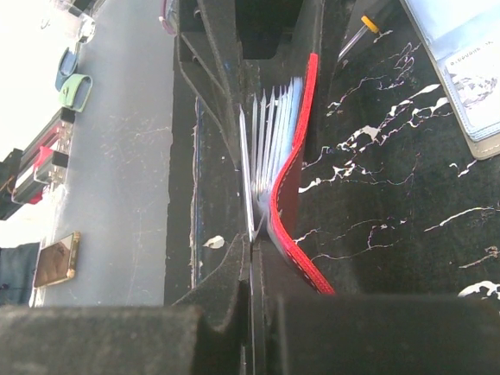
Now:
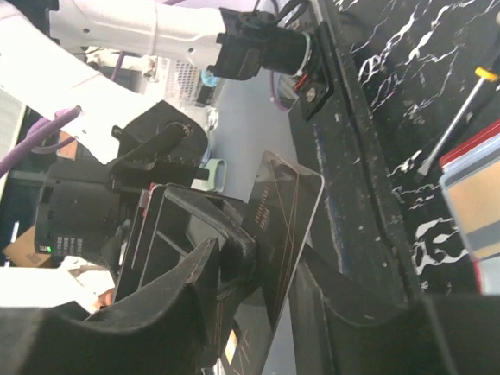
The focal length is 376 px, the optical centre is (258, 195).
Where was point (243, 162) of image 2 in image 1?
[112, 85]
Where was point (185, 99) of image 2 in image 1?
[57, 1]
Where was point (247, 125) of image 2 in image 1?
[126, 46]
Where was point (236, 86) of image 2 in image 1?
[122, 1]
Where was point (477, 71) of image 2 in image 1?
[363, 18]
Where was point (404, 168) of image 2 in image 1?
hidden
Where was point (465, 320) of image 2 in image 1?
on the gripper
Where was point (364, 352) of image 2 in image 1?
on the gripper
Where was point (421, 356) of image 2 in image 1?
on the gripper
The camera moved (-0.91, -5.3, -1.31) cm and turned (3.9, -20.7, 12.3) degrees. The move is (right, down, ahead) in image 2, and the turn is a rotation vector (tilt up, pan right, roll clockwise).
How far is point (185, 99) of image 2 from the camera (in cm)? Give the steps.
Match in image 1: (57, 1)
Lens distortion: small
With the camera's turn undone = (57, 1) rotated by (-3.9, 20.7, -12.3) degrees = (184, 80)
Parallax in y = 80 - 99 = -19 px
Pixels from centre = 80 - 195 = -115 px
Depth = (focal length · move down - pixels from centre · move ahead) / parallax = (376 · (-5.3) - (-115) · (-1.31)) / (-19) = (-1992.8 - 150.65) / (-19) = -2143.45 / (-19) = 112.8 cm
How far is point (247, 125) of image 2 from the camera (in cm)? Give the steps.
Match in image 1: (126, 46)
Lens distortion: small
With the camera's turn undone = (126, 46) rotated by (-3.9, 20.7, -12.3) degrees = (244, 98)
Parallax in y = 98 - 125 = -27 px
Pixels from centre = 98 - 195 = -97 px
Depth = (focal length · move down - pixels from centre · move ahead) / parallax = (376 · (-5.3) - (-97) · (-1.31)) / (-27) = (-1992.8 - 127.07) / (-27) = -2119.87 / (-27) = 78.5 cm
